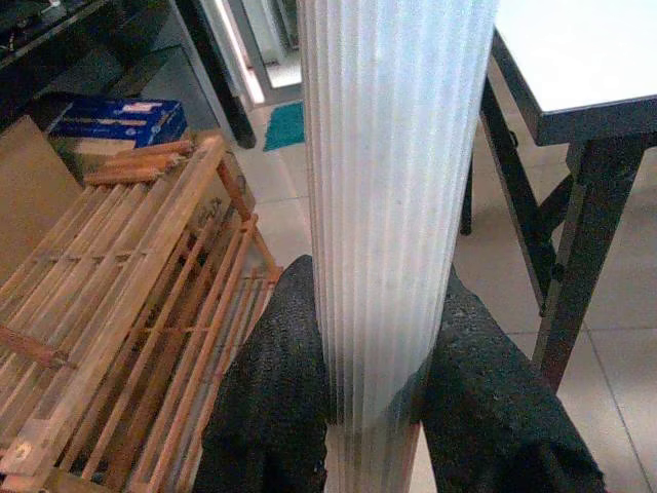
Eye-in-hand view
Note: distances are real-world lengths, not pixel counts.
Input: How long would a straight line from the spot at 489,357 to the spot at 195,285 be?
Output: Approximately 78.7cm.
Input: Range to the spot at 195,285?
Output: I'd estimate 79.6cm.
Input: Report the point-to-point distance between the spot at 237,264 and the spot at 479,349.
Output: approx 76.3cm
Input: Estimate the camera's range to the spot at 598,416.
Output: Estimated at 69.5cm.
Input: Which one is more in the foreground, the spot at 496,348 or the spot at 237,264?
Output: Should be the spot at 496,348.
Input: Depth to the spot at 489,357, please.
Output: Close to 6.2cm.
